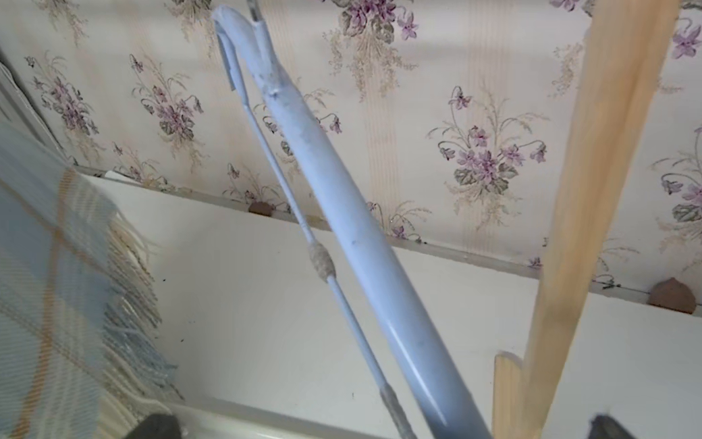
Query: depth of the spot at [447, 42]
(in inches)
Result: 16.4 in
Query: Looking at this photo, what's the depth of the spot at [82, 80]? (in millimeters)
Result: 683 mm
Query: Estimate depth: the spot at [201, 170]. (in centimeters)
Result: 70.3 cm
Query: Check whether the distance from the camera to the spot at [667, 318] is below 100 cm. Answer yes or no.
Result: yes
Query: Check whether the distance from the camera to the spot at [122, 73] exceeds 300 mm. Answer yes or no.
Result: yes
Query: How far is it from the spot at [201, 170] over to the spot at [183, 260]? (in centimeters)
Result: 14.4 cm
